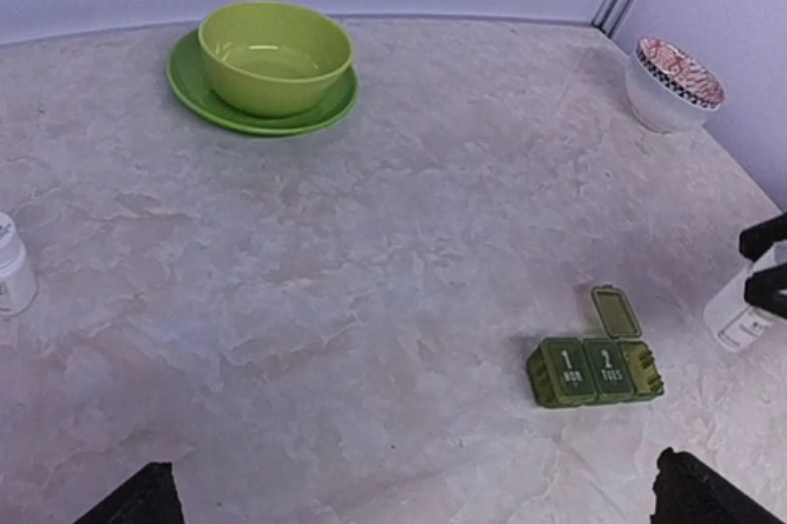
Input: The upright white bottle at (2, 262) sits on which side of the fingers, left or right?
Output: left
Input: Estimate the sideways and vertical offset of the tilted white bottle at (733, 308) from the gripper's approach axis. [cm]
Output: 16.1 centimetres to the right; 6.3 centimetres down
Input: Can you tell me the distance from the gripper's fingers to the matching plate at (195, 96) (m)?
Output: 0.343 metres
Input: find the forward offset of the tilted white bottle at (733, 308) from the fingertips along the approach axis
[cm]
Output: 13.9 centimetres
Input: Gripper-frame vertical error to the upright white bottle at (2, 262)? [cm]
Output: 2.6 centimetres down
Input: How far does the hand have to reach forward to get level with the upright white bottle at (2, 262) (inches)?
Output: 4.8 inches
